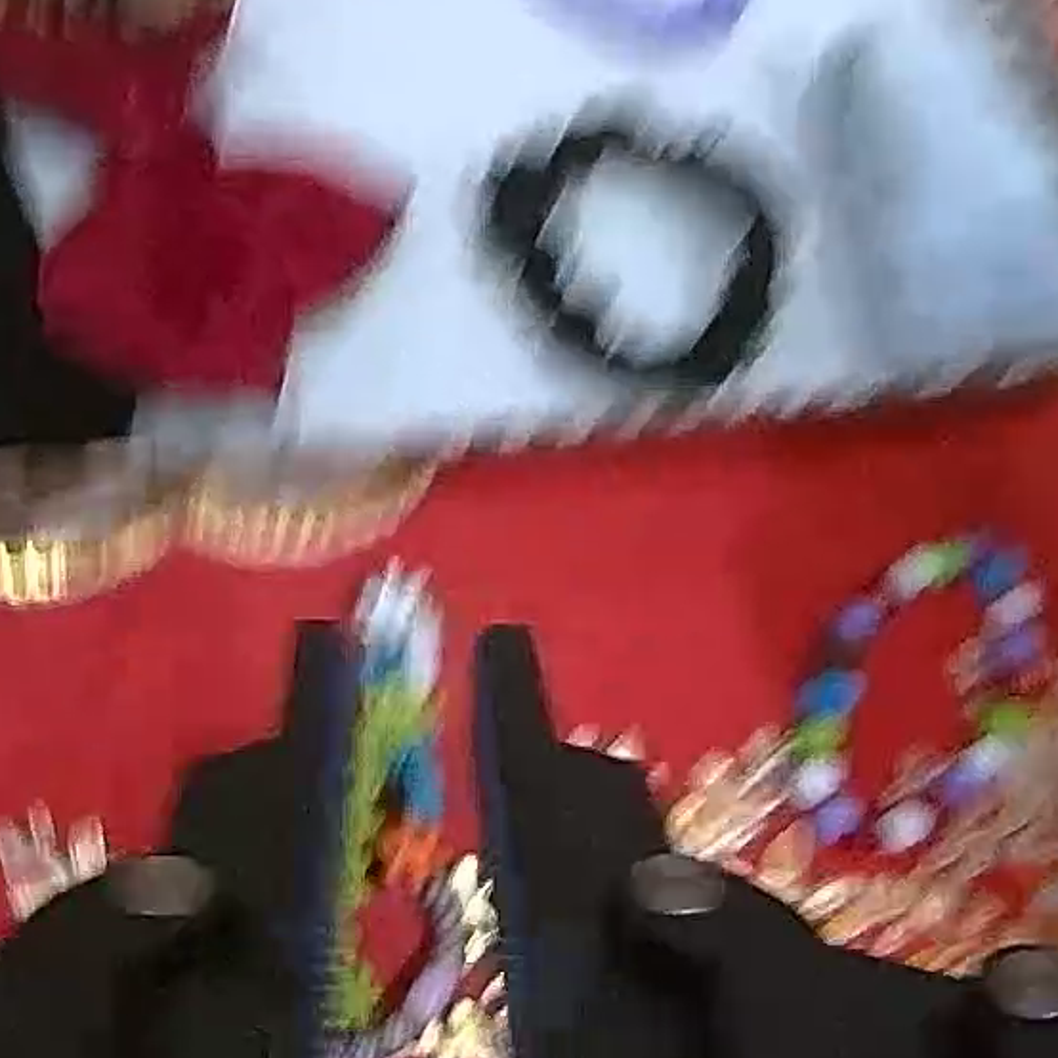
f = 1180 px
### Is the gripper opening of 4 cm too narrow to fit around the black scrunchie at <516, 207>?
yep

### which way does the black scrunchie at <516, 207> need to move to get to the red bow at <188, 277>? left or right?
left

